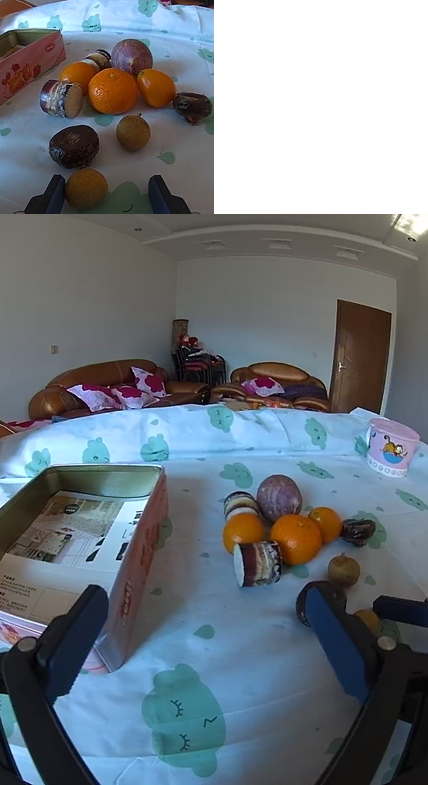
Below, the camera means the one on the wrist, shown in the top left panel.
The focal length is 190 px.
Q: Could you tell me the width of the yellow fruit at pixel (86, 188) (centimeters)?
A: 3
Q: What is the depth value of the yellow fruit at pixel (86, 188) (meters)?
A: 0.11
